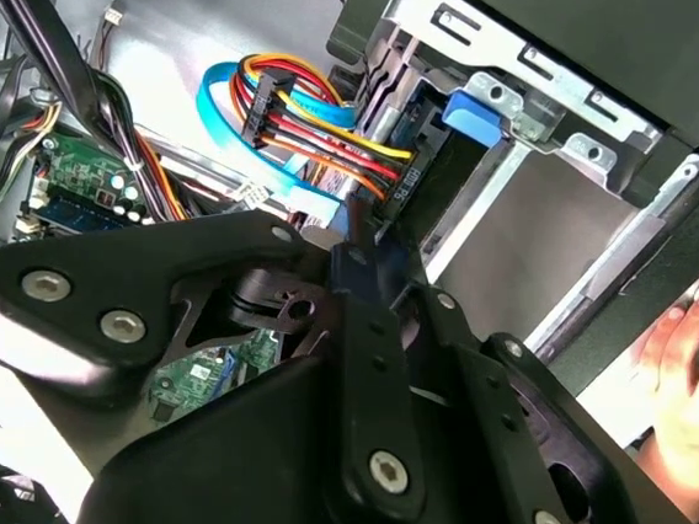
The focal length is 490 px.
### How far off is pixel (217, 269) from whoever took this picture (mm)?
93

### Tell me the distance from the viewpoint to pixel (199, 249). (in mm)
92

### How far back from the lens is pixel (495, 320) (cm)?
23

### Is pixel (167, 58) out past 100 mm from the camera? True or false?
true

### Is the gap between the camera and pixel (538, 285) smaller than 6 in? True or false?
false

